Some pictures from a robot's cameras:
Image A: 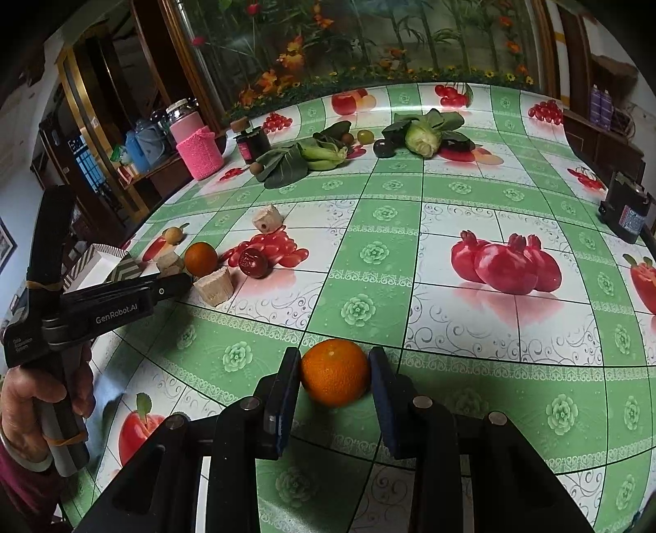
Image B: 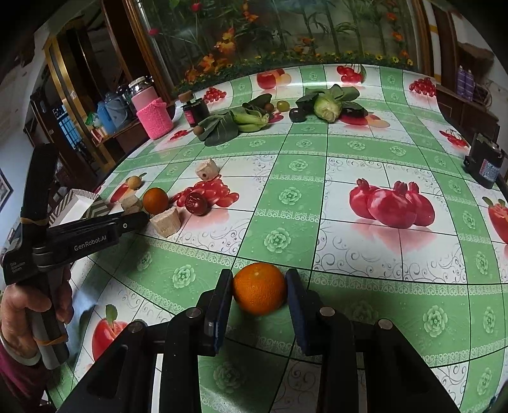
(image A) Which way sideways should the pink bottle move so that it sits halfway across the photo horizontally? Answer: right
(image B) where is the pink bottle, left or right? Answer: left
